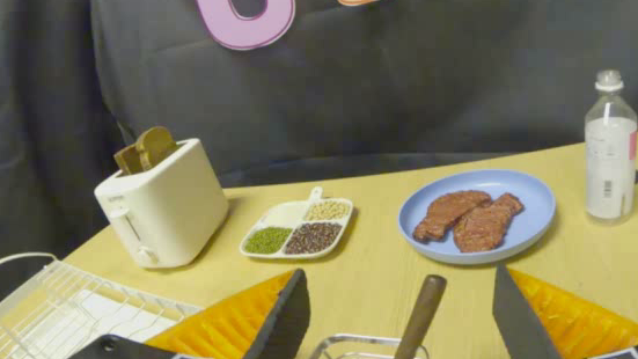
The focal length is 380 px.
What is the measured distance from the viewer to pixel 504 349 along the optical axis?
26.9 centimetres

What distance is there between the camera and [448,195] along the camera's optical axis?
50.1 centimetres

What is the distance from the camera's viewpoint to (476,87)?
2.166 ft

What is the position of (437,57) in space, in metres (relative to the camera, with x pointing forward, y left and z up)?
(0.660, -0.220, 0.266)

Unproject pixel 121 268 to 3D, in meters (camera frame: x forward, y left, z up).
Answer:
(0.632, 0.382, -0.200)

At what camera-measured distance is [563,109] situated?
1.988 ft

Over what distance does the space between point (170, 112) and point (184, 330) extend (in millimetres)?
976

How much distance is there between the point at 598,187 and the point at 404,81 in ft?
1.538

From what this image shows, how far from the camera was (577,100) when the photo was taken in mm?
585

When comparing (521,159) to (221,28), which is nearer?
(521,159)

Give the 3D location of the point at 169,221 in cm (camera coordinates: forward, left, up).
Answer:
(55.7, 23.4, -8.0)

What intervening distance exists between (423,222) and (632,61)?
54.2 centimetres

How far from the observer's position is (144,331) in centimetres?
40.9

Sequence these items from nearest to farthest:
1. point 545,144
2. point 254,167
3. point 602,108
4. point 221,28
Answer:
point 602,108, point 545,144, point 221,28, point 254,167

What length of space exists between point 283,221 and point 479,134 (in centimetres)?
42.8

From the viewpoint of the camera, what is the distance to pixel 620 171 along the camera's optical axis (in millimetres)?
305

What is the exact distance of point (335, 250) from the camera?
1.657 feet

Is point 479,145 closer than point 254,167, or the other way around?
point 479,145

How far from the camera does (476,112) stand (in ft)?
2.245

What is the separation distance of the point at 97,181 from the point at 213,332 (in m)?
1.154

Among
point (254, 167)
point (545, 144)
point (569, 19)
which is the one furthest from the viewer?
point (254, 167)

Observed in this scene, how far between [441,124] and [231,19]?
0.542 meters
